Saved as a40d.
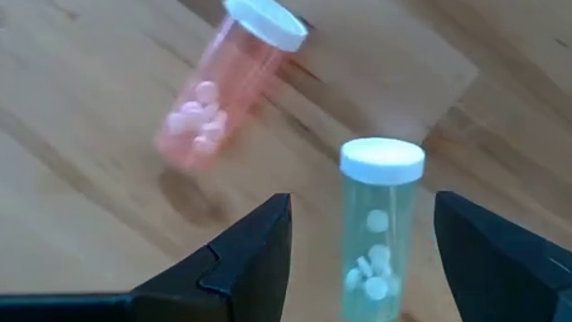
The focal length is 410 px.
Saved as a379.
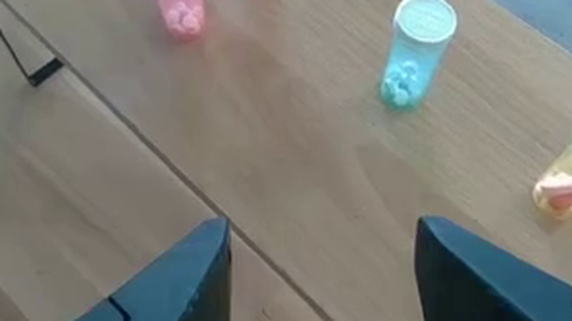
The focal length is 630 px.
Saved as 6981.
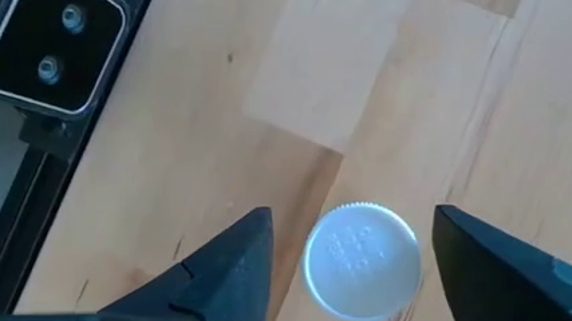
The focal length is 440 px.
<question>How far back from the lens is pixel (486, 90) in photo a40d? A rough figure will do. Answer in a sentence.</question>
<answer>The distance between the lens and pixel (486, 90) in photo a40d is 124 millimetres.</answer>
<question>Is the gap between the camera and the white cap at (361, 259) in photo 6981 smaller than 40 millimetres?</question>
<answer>no</answer>
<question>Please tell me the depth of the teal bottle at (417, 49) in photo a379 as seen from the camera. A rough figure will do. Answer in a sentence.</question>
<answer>Looking through the camera, the teal bottle at (417, 49) in photo a379 is about 276 millimetres away.</answer>
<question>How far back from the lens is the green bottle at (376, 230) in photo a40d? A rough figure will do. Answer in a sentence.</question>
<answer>By my estimate, the green bottle at (376, 230) in photo a40d is 141 millimetres from the camera.</answer>
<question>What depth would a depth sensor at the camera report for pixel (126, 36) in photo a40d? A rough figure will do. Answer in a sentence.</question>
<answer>Pixel (126, 36) in photo a40d lies at roughly 161 millimetres from the camera.</answer>
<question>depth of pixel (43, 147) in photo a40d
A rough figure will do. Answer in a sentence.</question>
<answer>In camera coordinates, pixel (43, 147) in photo a40d has a depth of 191 millimetres.</answer>
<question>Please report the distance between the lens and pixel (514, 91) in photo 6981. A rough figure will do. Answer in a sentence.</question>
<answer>Pixel (514, 91) in photo 6981 lies at roughly 149 millimetres from the camera.</answer>
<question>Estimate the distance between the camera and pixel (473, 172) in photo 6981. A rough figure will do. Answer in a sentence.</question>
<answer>Pixel (473, 172) in photo 6981 has a depth from the camera of 149 millimetres.</answer>
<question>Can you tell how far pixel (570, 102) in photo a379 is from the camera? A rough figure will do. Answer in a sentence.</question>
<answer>The camera sees pixel (570, 102) in photo a379 at a depth of 329 millimetres.</answer>
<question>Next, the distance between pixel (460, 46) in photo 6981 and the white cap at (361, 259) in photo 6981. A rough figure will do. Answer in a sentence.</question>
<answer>The estimated distance from the white cap at (361, 259) in photo 6981 to pixel (460, 46) in photo 6981 is 98 millimetres.</answer>
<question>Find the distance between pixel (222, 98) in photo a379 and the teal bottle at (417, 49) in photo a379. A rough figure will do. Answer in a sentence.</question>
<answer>The segment joining pixel (222, 98) in photo a379 and the teal bottle at (417, 49) in photo a379 has a length of 104 millimetres.</answer>
